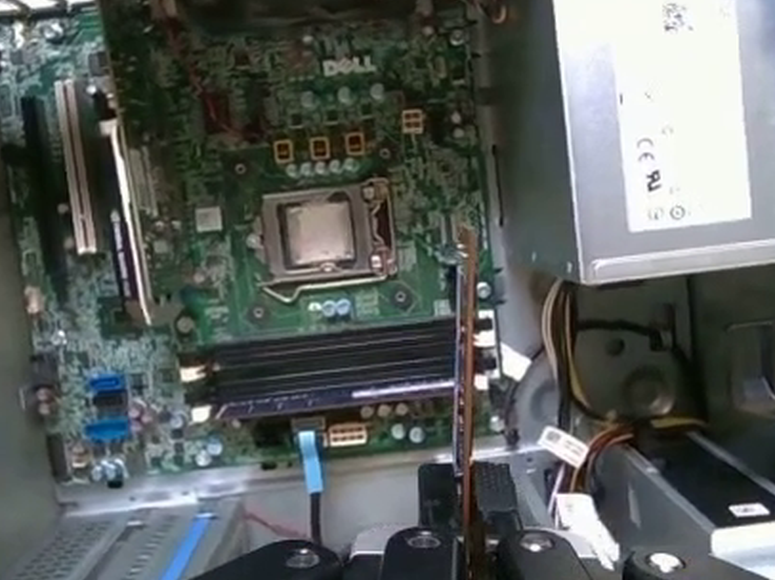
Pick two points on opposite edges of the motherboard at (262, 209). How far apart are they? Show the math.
Physical size: about 24.5 cm
Edge pixels: (16, 236), (484, 185)
Size in pixels = sqrt((484 - 16)^2 + (236 - 185)^2) = 471 px
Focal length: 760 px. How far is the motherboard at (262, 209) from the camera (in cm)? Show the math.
Distance = focal length * physical size / size in pixels = 760 * 24.5 / 471 = 39.5 cm
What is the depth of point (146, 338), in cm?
39.6
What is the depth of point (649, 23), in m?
0.25
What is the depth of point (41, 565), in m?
0.34
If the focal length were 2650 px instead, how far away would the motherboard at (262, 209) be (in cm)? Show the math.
Distance = focal length * physical size / size in pixels = 2650 * 24.5 / 471 = 137.8 cm
